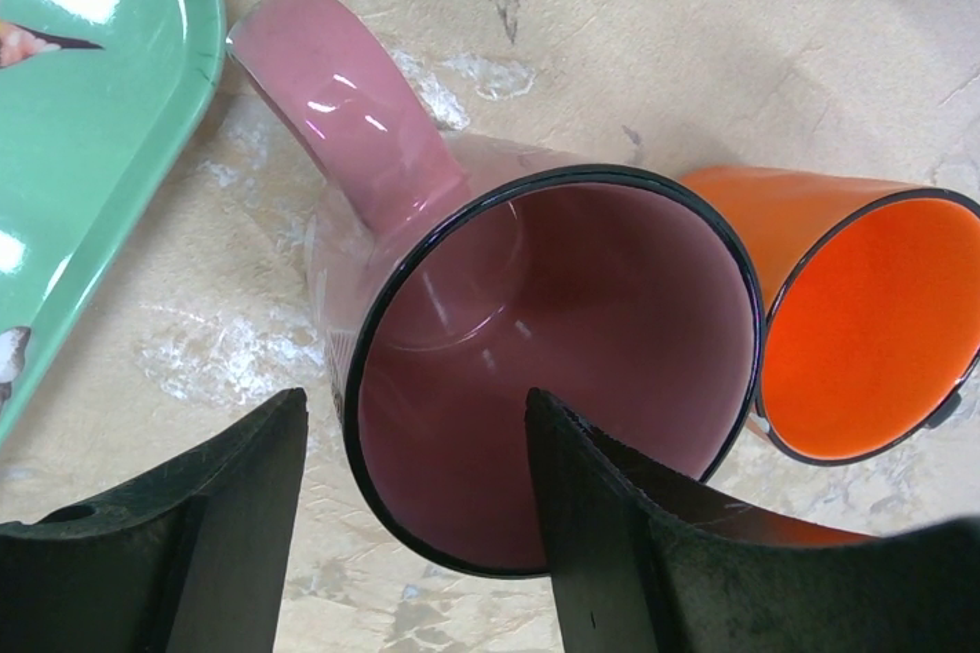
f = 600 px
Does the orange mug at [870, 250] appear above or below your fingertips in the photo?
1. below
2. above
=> 2
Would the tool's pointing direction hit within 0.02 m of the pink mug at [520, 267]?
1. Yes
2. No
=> 2
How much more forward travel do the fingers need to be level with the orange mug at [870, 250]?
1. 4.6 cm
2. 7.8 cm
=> 2
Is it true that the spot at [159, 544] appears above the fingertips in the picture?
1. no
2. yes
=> 1
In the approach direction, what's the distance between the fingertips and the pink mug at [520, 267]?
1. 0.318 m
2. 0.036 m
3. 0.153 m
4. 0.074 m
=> 4
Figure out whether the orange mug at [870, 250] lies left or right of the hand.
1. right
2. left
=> 1
